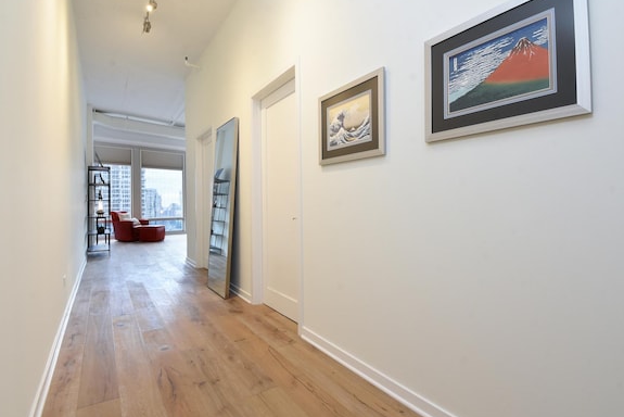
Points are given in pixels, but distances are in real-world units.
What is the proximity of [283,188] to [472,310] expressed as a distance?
1952 mm

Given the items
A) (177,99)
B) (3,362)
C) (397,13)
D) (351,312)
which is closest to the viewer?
(3,362)

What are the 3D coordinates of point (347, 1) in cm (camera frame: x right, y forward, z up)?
(23, 198, 133)

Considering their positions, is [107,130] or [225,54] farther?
[107,130]

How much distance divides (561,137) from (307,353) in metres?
1.89

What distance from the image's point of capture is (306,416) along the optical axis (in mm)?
1562

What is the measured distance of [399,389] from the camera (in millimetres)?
1685

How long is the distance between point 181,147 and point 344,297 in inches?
393

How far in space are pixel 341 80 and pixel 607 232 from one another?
158cm

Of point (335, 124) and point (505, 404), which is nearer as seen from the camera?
point (505, 404)

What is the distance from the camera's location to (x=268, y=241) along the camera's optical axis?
3.20 m

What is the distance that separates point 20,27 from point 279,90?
1.92 meters

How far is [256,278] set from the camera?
3225 millimetres

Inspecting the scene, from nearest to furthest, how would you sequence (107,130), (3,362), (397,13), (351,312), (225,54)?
1. (3,362)
2. (397,13)
3. (351,312)
4. (225,54)
5. (107,130)

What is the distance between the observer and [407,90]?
5.36 feet

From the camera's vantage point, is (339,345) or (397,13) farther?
(339,345)

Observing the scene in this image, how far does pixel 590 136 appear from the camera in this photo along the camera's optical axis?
1.07 m

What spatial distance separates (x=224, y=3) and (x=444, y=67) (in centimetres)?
313

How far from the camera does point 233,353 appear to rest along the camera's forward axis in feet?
7.15

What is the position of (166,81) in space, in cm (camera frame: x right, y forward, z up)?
(-272, 570, 236)

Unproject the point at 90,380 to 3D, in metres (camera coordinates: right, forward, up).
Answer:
(-1.31, 1.84, -1.01)

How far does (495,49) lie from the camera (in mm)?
1283

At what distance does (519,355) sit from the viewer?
125cm
